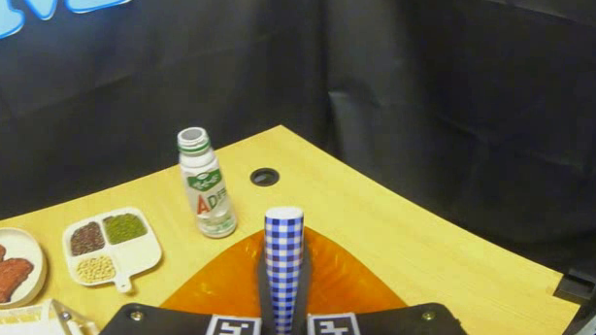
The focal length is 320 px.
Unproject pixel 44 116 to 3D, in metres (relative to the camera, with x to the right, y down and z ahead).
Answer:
(-0.520, -0.089, 0.494)

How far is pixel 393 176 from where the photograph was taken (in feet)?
3.076

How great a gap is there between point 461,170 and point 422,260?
18.49 inches

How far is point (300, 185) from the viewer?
0.565 metres

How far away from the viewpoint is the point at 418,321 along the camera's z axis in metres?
0.074

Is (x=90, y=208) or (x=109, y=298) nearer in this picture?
(x=109, y=298)

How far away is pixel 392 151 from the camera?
896 mm

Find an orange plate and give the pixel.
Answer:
(340, 280)

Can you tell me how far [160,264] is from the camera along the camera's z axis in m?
0.416

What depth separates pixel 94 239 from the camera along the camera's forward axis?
422 millimetres

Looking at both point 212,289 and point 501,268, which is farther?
point 501,268

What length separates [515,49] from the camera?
524 millimetres

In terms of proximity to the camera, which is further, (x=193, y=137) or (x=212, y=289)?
(x=193, y=137)

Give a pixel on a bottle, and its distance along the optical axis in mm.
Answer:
(205,184), 383 mm

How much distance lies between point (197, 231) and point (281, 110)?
545mm

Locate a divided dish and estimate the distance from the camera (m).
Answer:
[113, 246], 0.414 m

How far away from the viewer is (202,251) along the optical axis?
442mm

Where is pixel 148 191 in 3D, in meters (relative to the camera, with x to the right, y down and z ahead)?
(-0.278, 0.063, 0.553)

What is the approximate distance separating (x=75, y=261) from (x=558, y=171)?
97.0cm

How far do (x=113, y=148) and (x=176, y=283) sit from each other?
1.366 feet
